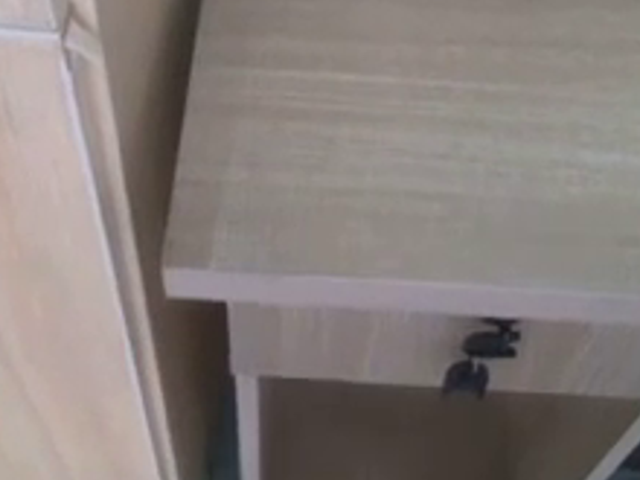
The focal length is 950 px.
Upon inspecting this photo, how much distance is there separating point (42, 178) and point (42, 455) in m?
0.397

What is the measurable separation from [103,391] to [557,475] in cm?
41.2

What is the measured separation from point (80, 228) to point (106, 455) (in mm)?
335

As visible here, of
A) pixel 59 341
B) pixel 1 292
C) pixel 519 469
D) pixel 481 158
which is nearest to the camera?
pixel 481 158

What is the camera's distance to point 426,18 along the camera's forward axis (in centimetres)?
56.4

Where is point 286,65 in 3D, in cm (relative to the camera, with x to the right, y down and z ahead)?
(-2.1, -9.5, 53.5)

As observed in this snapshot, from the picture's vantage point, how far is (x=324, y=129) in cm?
51.2

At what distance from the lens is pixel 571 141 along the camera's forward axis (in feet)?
1.706

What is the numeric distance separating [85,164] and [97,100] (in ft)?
0.120

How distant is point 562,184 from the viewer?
50.4 cm

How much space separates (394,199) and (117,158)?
138 mm

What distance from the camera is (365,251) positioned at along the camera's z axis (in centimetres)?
47.1

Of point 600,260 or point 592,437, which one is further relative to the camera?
point 592,437

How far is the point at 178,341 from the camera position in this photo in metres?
0.714

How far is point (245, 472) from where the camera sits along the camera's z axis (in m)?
0.780

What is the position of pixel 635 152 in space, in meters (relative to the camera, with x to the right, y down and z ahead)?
(0.161, -0.045, 0.519)

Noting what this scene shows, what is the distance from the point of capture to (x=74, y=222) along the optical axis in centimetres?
50.2

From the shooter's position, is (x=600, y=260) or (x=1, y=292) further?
(x=1, y=292)

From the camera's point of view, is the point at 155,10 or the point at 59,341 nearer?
the point at 155,10

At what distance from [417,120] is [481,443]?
60.6cm

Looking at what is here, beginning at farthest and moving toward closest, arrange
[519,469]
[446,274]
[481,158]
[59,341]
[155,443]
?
[519,469]
[155,443]
[59,341]
[481,158]
[446,274]

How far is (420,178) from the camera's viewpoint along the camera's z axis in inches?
19.61

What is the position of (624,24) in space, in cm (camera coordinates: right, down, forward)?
(17.2, -12.3, 57.5)
